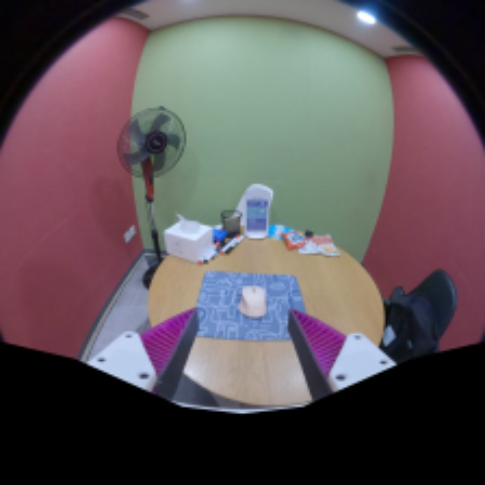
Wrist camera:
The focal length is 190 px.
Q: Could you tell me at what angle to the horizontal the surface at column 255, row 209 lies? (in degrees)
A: Approx. 86 degrees.
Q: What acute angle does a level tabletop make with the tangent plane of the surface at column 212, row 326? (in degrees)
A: Approx. 1 degree.
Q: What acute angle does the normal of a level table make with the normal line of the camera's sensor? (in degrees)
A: Approx. 60 degrees.
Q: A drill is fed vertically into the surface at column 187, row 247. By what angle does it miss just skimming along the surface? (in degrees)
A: Approx. 0 degrees.
